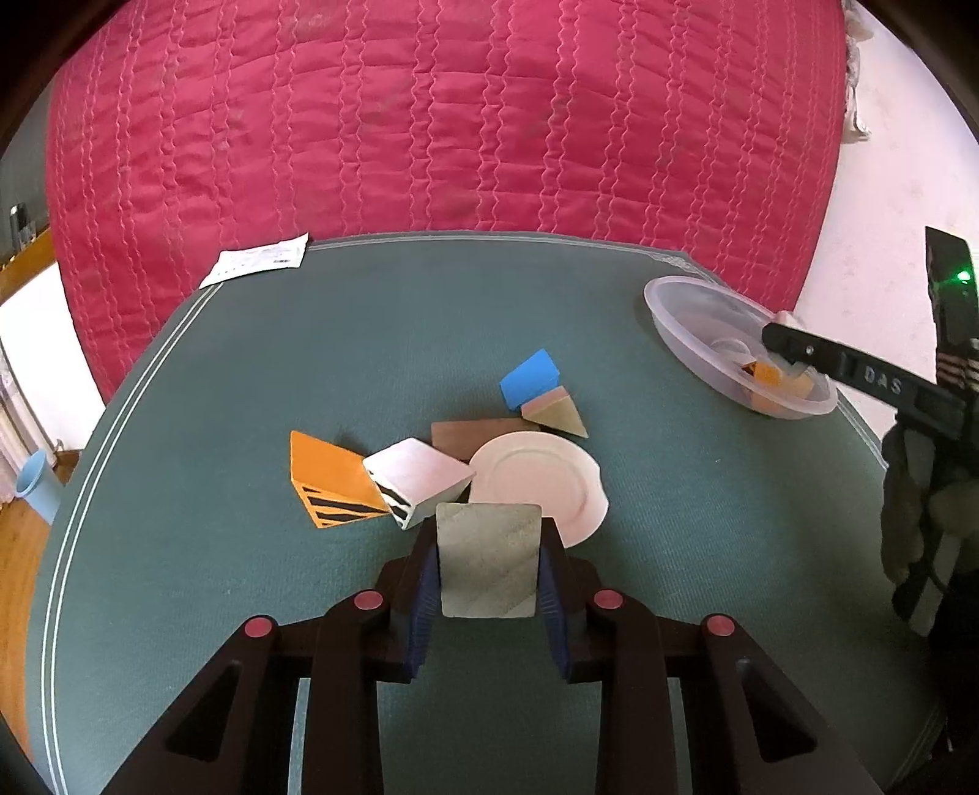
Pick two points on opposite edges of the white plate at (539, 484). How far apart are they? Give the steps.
Physical span ≈ 6.5 cm
Edge pixels: (477, 451), (606, 511)
Span in pixels = √((606 - 477)² + (511 - 451)²) = 142 px
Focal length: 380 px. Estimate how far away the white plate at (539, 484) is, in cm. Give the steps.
Distance from the camera = focal length × physical span / span in pixels = 380 × 6.5 / 142 = 17.4 cm
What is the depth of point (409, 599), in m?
0.07
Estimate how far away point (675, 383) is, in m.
0.27
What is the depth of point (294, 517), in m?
0.16
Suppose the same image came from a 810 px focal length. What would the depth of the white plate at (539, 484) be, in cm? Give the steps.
Distance from the camera = focal length × physical span / span in pixels = 810 × 6.5 / 142 = 37.1 cm
